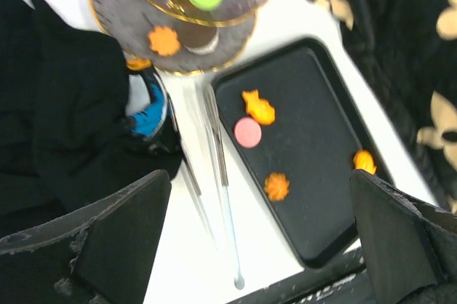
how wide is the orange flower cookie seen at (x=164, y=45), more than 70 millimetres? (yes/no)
No
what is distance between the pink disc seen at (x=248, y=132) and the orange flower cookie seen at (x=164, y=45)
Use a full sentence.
The segment joining the pink disc seen at (x=248, y=132) and the orange flower cookie seen at (x=164, y=45) has a length of 174 millimetres.
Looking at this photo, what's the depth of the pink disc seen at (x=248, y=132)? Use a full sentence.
Relative to the camera, the pink disc seen at (x=248, y=132) sits at a depth of 486 millimetres.
